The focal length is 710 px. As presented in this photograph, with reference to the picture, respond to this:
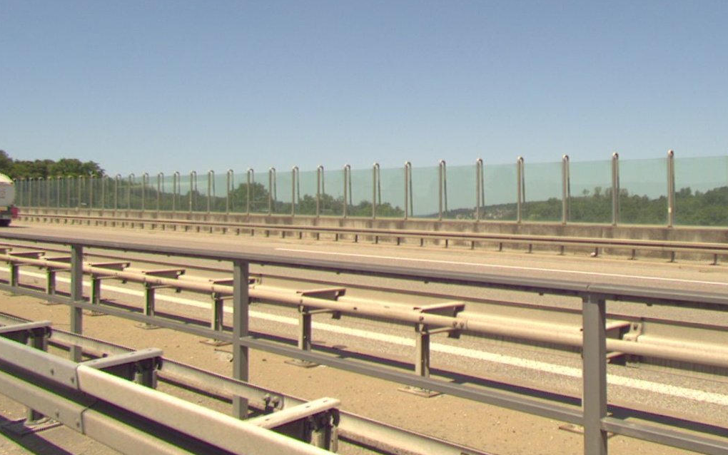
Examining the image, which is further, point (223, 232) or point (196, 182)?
point (196, 182)

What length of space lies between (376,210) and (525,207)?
26.0 ft

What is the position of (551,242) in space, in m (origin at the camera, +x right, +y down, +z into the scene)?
(6.61, 0.53, 24.73)

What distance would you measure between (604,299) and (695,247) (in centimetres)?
1028

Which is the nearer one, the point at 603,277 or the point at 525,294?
the point at 525,294

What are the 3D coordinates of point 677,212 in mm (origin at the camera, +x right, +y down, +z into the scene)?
(10308, -479, 22685)

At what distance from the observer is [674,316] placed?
10.3 m

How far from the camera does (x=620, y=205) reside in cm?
2408

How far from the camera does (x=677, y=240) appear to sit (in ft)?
74.1

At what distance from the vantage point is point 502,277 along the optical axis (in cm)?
1684

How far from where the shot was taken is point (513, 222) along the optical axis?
89.6 feet

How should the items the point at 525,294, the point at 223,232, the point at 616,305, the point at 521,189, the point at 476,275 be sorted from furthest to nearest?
the point at 223,232, the point at 521,189, the point at 476,275, the point at 525,294, the point at 616,305

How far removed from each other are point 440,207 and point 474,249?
8.41ft

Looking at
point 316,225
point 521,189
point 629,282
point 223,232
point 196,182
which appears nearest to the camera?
point 629,282

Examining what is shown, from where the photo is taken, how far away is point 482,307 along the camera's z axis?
10977 mm

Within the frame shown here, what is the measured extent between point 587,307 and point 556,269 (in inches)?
357

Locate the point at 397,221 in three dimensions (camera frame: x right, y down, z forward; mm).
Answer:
(1558, -271, 31973)

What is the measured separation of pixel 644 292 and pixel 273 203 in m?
26.8

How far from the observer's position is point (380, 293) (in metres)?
12.8

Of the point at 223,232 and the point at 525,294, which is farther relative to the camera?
the point at 223,232

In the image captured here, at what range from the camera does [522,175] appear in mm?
26951

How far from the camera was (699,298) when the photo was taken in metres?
12.8

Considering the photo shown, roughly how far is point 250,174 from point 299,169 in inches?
162
